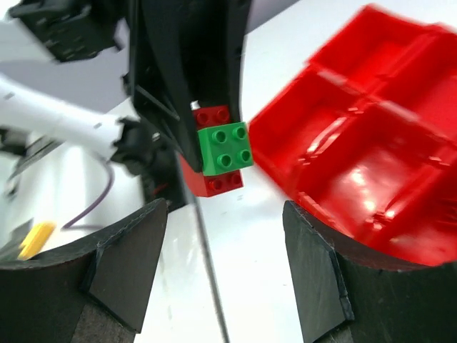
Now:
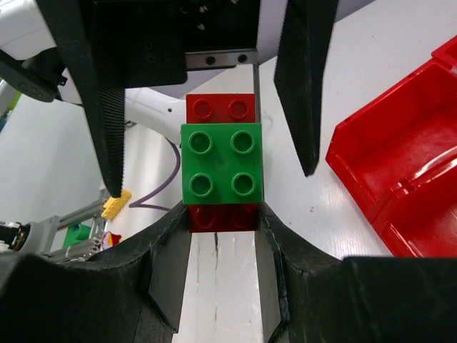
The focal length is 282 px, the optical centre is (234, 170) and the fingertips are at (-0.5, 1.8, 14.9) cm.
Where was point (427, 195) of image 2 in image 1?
[320, 164]
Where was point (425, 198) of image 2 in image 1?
[319, 167]
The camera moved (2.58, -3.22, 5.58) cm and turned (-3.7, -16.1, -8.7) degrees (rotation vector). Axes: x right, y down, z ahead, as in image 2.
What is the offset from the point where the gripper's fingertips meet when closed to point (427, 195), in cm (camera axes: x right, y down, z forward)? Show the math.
In image 1: (320, 164)
Lens distortion: small
Without the rotation = (320, 164) rotated by (3.7, 16.1, 8.7) degrees = (419, 165)
Disparity in y = 165 - 195 = -30 px
Pixels from centre = 165 - 170 = -5 px
Depth = (focal length * move down - pixels from centre * move ahead) / disparity = (282 * (-3.22) - (-5) * 5.58) / (-30) = (-908.04 - (-27.9)) / (-30) = -880.14 / (-30) = 29.3 cm
Right of the camera ~ 20.4 cm
Down from the camera ~ 2.7 cm
Offset = (right, down, depth) - fingertips = (20.4, 2.7, 29.3) - (-0.5, 1.8, 14.9) = (20.9, 0.9, 14.4) cm
Is that point where the fingertips would close? no
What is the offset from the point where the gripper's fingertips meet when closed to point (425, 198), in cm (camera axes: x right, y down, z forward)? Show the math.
In image 1: (319, 167)
Lens distortion: small
Without the rotation = (319, 167) rotated by (3.7, 16.1, 8.7) degrees = (417, 168)
Disparity in y = 168 - 198 = -30 px
Pixels from centre = 168 - 170 = -2 px
Depth = (focal length * move down - pixels from centre * move ahead) / disparity = (282 * (-3.22) - (-2) * 5.58) / (-30) = (-908.04 - (-11.16)) / (-30) = -896.88 / (-30) = 29.9 cm
Right of the camera ~ 20.6 cm
Down from the camera ~ 3.0 cm
Offset = (right, down, depth) - fingertips = (20.6, 3.0, 29.9) - (-0.5, 1.8, 14.9) = (21.1, 1.2, 15.0) cm
Is that point where the fingertips would close? no
